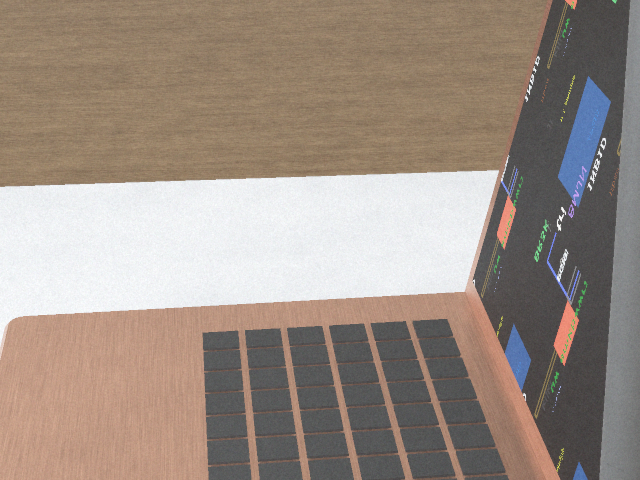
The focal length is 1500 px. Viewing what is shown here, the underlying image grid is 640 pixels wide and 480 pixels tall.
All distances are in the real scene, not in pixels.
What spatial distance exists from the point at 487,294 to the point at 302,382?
0.100 m

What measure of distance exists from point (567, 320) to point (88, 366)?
212 millimetres

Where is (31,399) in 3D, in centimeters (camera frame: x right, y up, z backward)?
(-12.0, -6.6, -61.9)

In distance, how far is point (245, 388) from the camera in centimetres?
62.5

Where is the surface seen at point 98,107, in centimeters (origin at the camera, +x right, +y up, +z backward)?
(-45.9, 27.4, -309.6)

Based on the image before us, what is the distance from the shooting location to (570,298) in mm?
562

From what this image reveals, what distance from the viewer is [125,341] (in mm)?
667

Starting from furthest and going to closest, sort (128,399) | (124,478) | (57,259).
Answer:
(57,259) → (128,399) → (124,478)

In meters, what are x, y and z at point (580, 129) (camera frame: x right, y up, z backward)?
(0.102, 0.043, -0.584)

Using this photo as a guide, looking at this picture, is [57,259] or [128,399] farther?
[57,259]

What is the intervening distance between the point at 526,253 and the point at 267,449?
139 millimetres

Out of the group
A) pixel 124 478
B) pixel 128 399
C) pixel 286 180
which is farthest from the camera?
pixel 286 180

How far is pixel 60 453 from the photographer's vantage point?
1.902 feet

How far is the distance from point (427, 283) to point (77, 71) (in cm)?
268.8

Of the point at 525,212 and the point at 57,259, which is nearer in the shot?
the point at 525,212

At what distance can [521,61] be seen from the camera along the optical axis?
10.983ft

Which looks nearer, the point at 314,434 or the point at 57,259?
the point at 314,434

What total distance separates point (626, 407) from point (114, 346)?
0.405 meters

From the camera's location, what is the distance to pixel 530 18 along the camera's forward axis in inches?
145.18

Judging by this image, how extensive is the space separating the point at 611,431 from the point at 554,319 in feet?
0.943

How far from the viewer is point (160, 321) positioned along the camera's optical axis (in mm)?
685

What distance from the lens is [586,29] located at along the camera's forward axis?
0.597 meters

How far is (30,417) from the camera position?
23.85 inches
